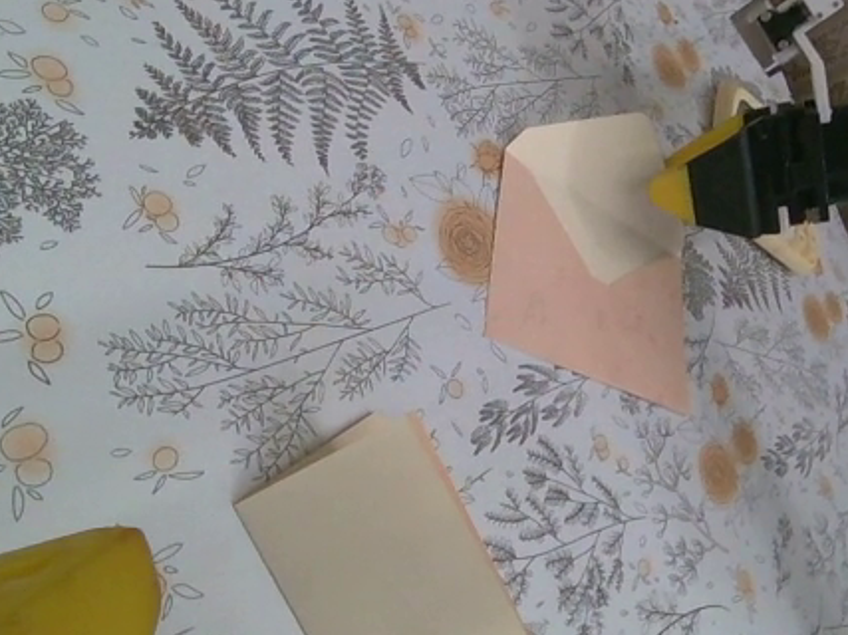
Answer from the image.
The salmon-pink envelope @ (x=586, y=254) is at a depth of 18.0 inches.
